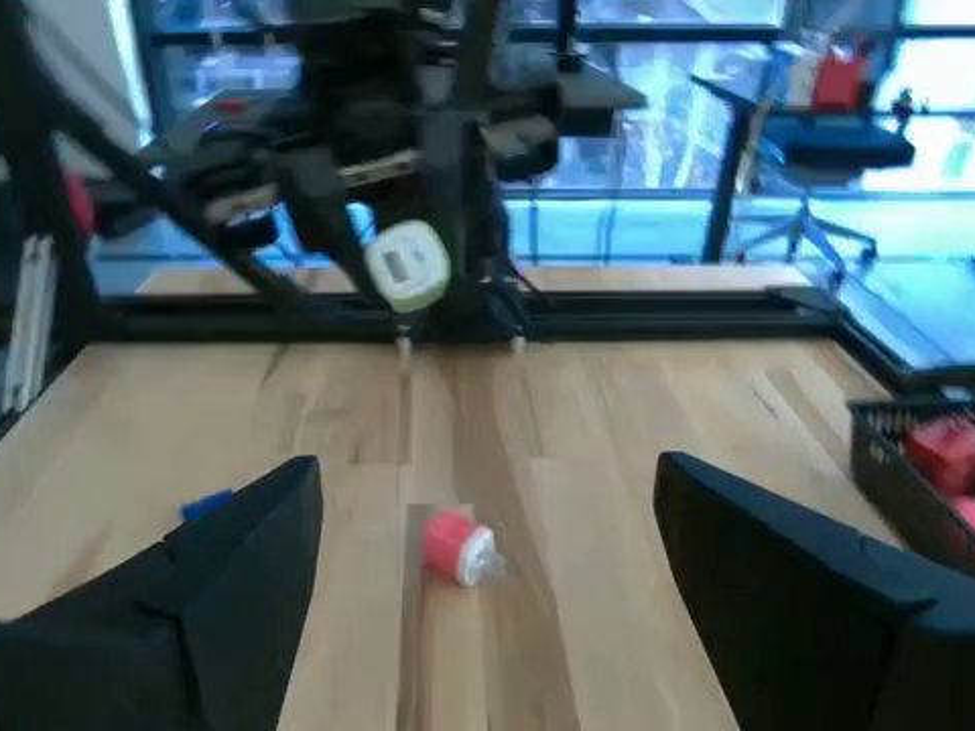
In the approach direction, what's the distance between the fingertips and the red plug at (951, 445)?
263 mm in the pointing direction.
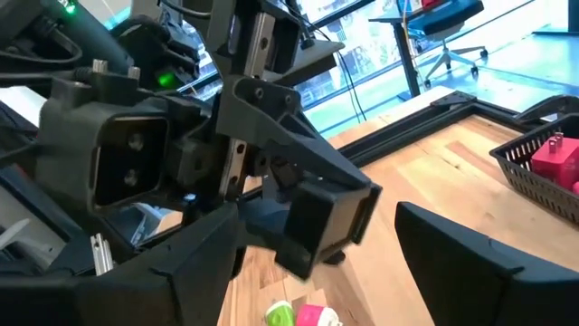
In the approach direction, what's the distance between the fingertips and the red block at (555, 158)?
192 mm in the pointing direction.
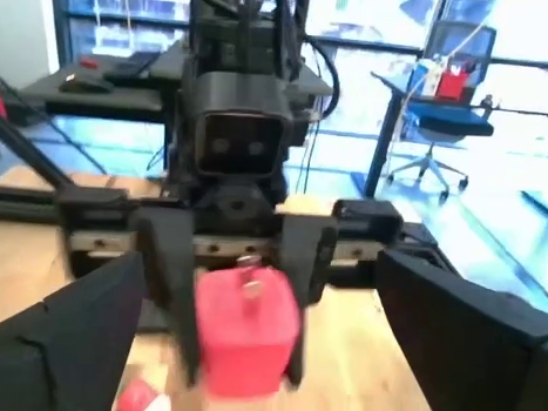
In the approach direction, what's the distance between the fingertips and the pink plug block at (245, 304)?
6 mm in the pointing direction.
